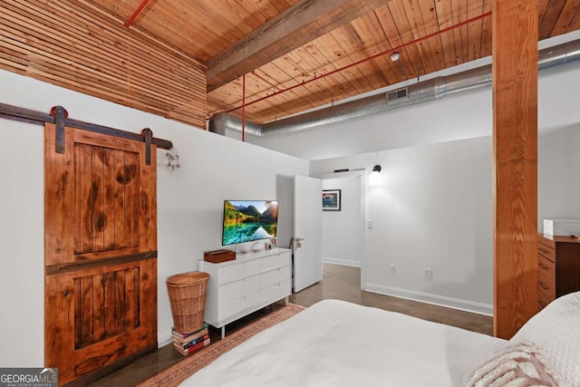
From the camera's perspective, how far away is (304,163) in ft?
15.6

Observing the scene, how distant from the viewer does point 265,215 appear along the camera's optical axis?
3467mm

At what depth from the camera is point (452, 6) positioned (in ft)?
7.92

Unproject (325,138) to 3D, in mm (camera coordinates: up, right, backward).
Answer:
(1137, 736, -5172)

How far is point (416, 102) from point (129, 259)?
4096 mm

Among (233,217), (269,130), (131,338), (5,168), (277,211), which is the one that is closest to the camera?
(5,168)

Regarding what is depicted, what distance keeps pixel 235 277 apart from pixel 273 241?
3.52 feet

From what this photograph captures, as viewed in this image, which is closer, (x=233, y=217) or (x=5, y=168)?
(x=5, y=168)

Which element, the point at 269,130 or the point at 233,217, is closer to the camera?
the point at 233,217

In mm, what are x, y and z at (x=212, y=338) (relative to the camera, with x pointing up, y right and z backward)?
(-1523, -814, -2641)

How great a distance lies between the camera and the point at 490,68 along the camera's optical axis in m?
3.16

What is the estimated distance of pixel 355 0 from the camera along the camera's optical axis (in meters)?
2.02

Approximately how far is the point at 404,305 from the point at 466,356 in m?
2.58

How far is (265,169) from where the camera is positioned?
12.7 ft

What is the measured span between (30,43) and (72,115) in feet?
2.39

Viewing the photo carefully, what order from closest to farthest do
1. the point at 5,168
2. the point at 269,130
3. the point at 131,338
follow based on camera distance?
the point at 5,168
the point at 131,338
the point at 269,130

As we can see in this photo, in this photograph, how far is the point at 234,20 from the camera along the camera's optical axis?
2.56m

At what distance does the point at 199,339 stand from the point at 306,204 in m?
2.47

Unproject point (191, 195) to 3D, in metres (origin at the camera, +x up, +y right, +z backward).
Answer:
(-0.02, -1.10, -2.81)

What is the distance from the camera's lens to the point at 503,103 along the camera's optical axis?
152 centimetres

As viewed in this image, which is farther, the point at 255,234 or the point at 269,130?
the point at 269,130

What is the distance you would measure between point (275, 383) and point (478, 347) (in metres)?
0.99

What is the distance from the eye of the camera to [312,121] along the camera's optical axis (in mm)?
4711
